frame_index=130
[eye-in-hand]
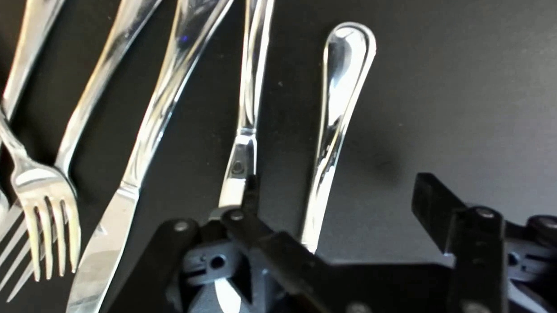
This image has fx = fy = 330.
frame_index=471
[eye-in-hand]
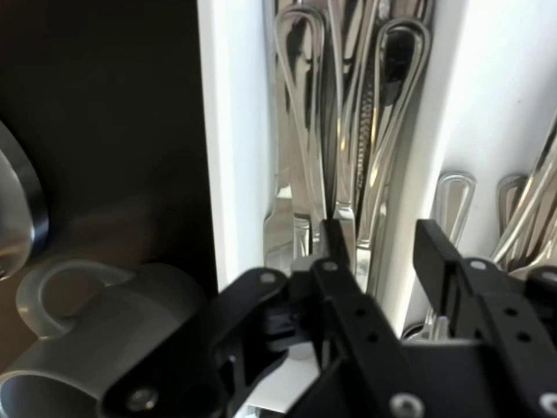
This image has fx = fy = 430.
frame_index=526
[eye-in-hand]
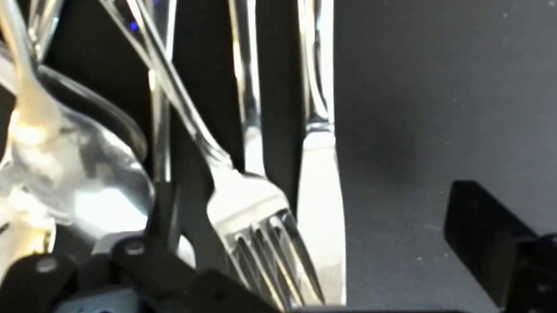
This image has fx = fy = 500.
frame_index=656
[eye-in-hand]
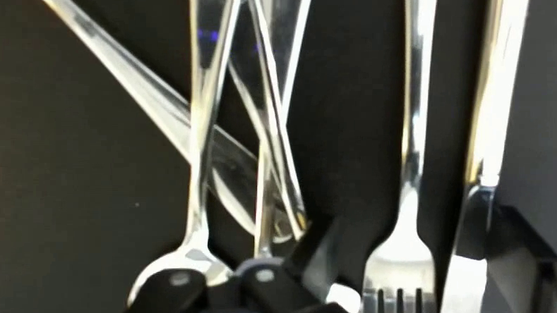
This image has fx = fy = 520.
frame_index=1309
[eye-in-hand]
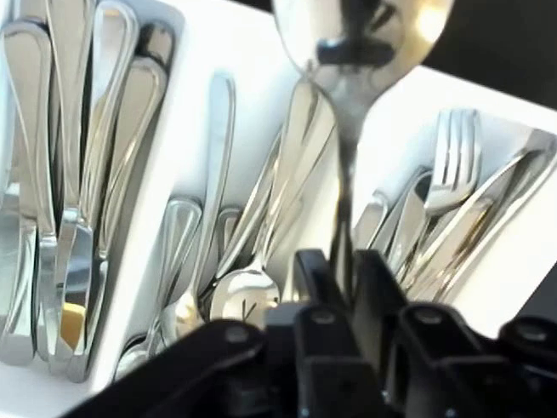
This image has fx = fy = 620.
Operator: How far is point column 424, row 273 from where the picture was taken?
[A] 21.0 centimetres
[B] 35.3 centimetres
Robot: [B]
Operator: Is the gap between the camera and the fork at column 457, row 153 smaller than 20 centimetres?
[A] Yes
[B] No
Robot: [B]
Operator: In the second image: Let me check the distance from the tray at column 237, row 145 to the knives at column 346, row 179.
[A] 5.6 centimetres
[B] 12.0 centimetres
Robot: [A]
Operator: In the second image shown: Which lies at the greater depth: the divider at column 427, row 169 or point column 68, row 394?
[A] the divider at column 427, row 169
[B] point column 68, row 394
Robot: [B]
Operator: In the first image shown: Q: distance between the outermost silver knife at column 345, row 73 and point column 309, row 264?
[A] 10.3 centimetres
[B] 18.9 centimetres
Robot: [A]
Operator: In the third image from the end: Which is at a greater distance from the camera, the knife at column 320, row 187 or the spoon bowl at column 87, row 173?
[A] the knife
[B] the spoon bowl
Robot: [A]
